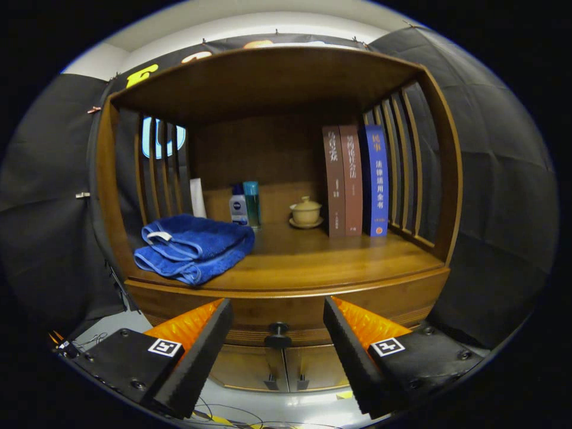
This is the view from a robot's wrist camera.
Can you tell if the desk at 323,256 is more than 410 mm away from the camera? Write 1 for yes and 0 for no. 0
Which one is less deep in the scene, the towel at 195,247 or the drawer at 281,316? drawer
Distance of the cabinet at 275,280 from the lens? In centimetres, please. 25.0
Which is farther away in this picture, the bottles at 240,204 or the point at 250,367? bottles at 240,204
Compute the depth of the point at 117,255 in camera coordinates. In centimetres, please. 22.8
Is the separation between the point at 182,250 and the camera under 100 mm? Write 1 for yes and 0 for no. 0
